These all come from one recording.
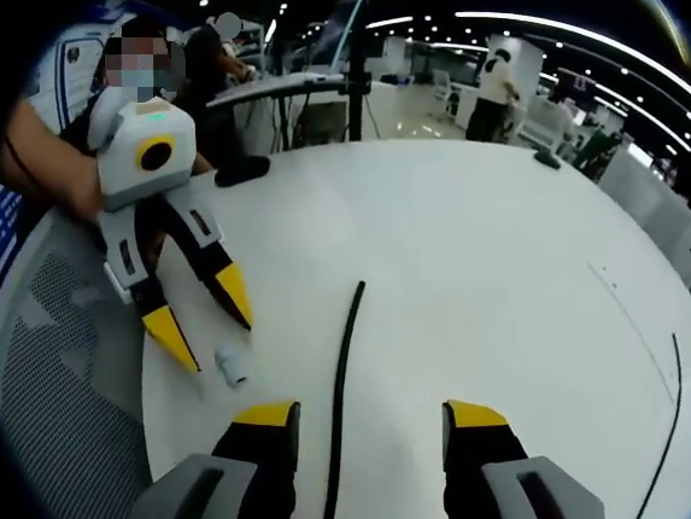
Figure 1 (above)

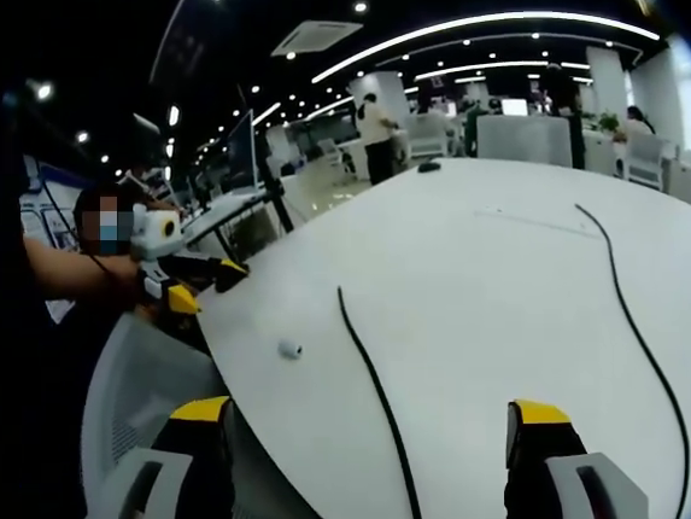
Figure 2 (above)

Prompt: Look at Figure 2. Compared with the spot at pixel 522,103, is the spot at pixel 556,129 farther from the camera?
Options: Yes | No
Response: No

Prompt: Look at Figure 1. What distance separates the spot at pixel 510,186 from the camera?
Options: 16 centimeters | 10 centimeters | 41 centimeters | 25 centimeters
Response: 41 centimeters

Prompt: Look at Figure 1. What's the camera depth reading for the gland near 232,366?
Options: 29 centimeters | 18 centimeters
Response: 18 centimeters

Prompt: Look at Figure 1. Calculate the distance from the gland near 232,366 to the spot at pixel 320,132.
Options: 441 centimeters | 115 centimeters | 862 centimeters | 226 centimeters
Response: 226 centimeters

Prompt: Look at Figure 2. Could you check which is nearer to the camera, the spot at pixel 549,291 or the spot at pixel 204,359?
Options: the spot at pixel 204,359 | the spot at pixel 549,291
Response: the spot at pixel 549,291

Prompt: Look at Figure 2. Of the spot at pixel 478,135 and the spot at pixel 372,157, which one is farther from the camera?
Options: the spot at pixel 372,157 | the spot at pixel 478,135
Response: the spot at pixel 372,157

